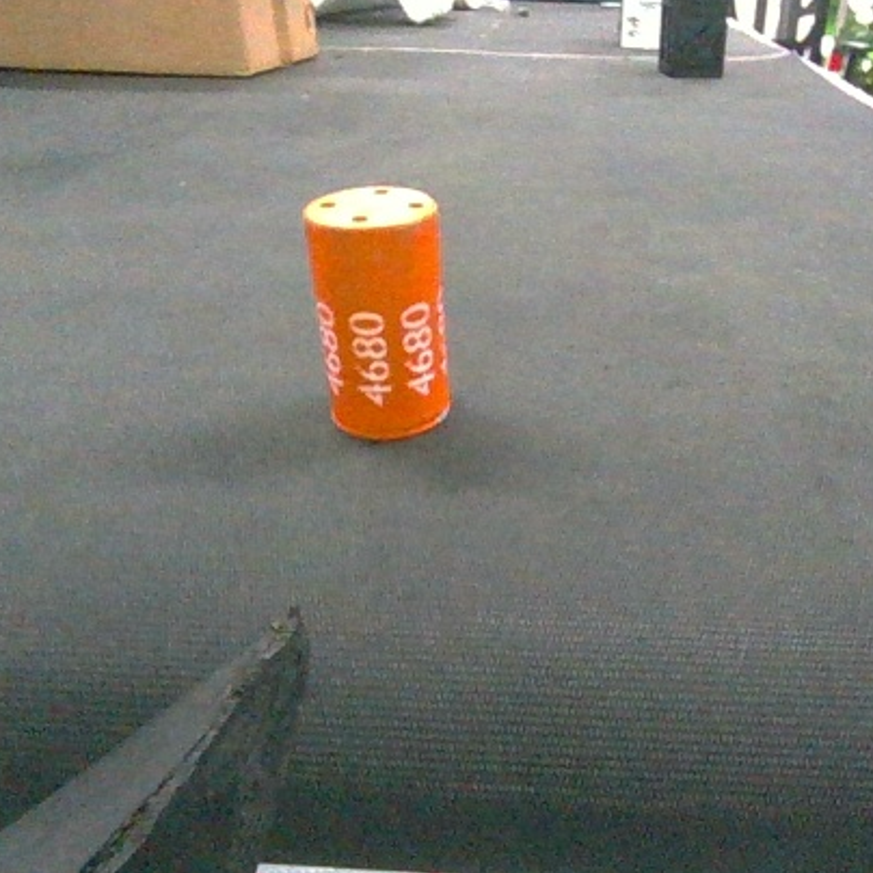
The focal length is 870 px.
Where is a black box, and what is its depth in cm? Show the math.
Pixel: (694, 22)
Opposite edges: (662, 21), (727, 21)
Span in the image = 727 − 662 = 65 px
Actual span ≈ 8.6 cm
Distance from the camera = focal length × actual span ÷ span in the image = 870 × 8.6 ÷ 65 = 115.1 cm
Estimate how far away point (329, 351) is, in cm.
30.7
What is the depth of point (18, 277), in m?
0.46
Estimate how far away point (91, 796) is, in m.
0.07
